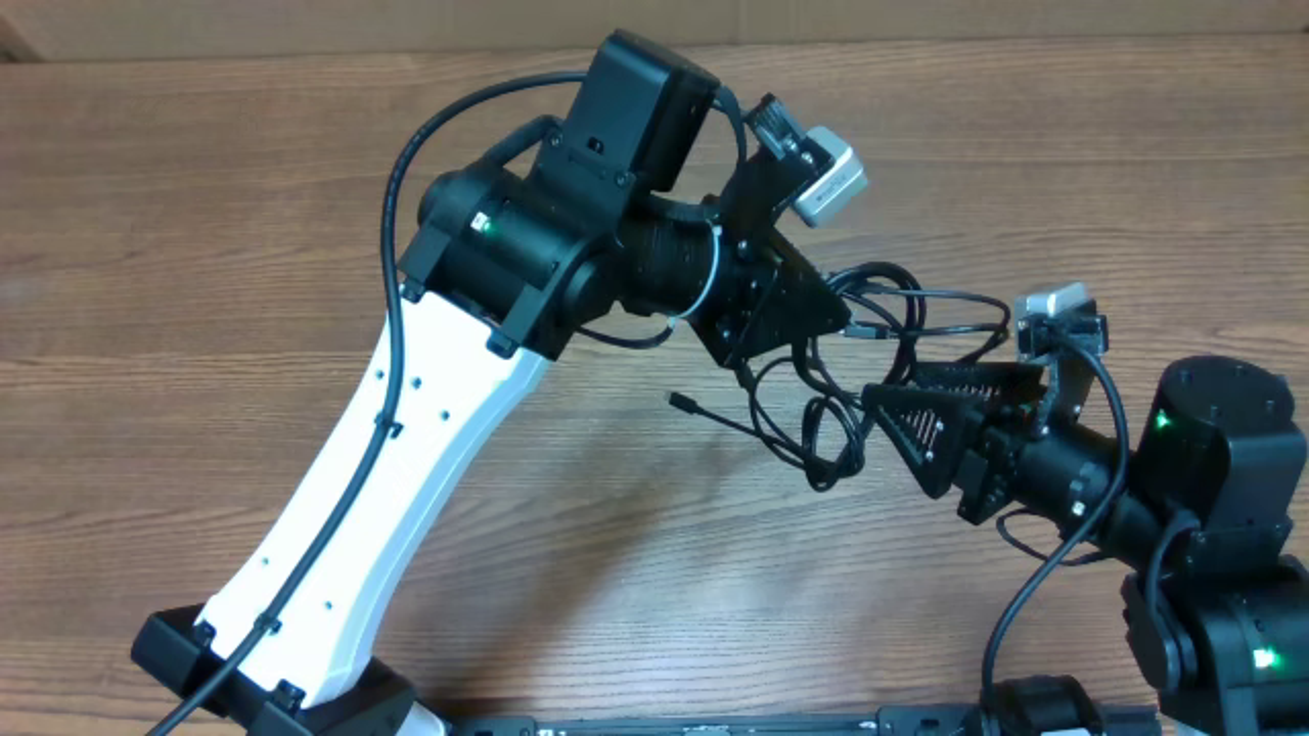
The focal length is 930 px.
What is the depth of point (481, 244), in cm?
39.0
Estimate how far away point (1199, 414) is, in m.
0.43
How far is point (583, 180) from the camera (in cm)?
43.3
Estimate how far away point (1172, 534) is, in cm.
47.8
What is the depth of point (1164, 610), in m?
0.44
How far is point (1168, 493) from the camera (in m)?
0.46
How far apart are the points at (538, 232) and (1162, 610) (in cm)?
34.2
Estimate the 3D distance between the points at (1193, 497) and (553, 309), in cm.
31.9
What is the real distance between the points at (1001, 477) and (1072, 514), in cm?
4.1
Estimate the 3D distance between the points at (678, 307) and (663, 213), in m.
0.05
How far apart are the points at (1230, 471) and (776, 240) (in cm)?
24.4
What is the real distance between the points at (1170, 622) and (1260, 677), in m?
0.04
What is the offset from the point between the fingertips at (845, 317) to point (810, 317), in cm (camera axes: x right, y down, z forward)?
-2.3, 0.0, -0.8
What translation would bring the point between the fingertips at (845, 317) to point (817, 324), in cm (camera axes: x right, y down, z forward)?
-2.0, 0.4, -1.5
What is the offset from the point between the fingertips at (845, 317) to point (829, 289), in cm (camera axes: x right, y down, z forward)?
-1.5, -1.5, -2.8
